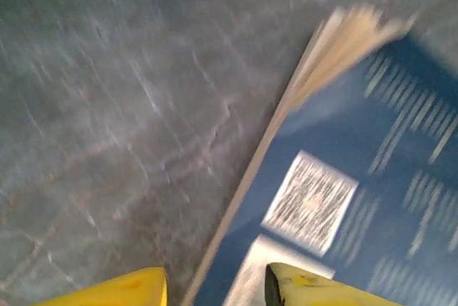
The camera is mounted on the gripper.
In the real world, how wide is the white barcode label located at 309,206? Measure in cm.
3 cm
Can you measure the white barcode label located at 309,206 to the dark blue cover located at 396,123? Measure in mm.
51 mm
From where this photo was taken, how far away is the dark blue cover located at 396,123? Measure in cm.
13 cm
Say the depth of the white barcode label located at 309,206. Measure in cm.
12 cm
